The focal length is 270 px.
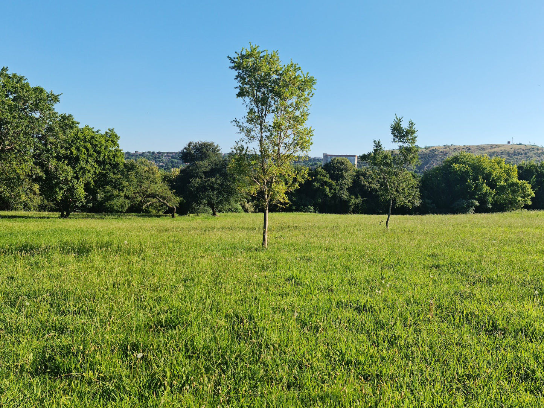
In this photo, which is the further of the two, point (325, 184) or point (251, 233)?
point (325, 184)

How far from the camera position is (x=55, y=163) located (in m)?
23.8

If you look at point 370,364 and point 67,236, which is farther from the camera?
point 67,236

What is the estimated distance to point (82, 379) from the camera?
10.0 feet

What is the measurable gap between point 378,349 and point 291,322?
1.29m

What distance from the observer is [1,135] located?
18781mm

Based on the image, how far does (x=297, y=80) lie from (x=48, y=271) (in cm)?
1067

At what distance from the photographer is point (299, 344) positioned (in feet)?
12.3

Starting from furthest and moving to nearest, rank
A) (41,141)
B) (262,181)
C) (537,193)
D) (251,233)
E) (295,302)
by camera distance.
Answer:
(537,193)
(41,141)
(251,233)
(262,181)
(295,302)

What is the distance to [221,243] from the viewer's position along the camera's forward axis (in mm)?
12039

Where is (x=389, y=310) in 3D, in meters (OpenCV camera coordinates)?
(2.11, 1.90, 4.84)

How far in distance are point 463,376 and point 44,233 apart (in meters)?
18.0

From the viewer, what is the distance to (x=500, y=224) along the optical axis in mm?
21516

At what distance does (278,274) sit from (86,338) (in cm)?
432

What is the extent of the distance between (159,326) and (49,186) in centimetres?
3147

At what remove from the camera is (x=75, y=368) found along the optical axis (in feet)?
10.5

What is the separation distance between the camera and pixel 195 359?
3.36m

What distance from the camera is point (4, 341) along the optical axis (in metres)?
3.65

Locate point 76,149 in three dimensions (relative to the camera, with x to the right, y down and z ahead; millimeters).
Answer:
(-21432, -5956, 29656)

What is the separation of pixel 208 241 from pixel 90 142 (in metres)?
27.8

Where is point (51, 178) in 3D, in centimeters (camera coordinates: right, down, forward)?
(-2154, -252, 2645)

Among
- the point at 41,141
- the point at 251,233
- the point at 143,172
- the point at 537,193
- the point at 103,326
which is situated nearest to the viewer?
the point at 103,326

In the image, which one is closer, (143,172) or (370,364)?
(370,364)
